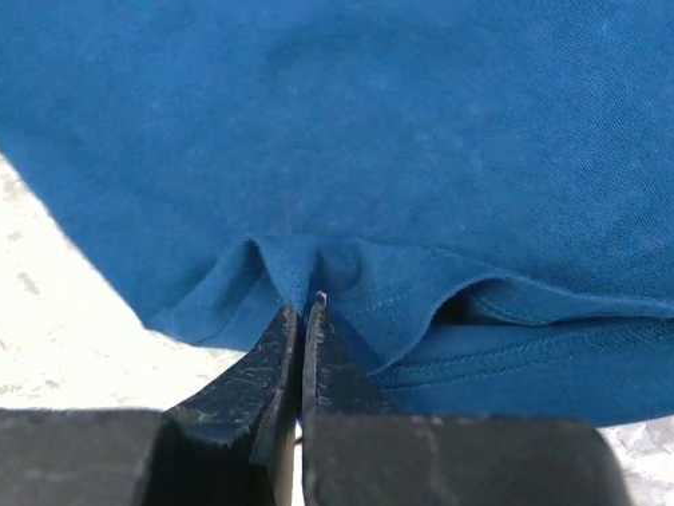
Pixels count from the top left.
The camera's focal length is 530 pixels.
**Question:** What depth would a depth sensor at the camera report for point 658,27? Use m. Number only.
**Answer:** 0.14

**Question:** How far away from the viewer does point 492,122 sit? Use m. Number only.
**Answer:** 0.15

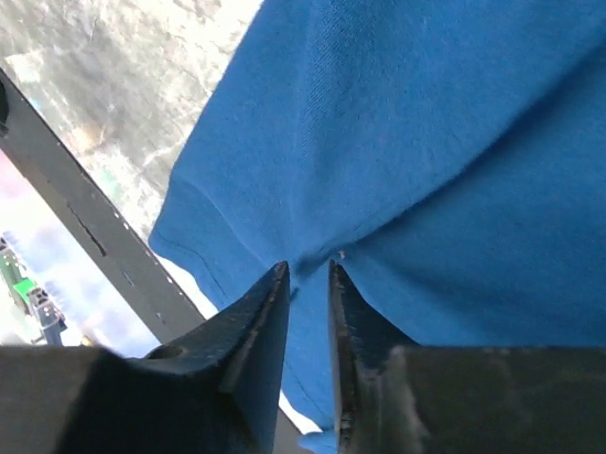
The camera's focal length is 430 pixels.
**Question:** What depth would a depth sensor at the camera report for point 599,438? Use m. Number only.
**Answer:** 0.03

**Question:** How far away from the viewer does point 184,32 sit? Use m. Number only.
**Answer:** 0.17

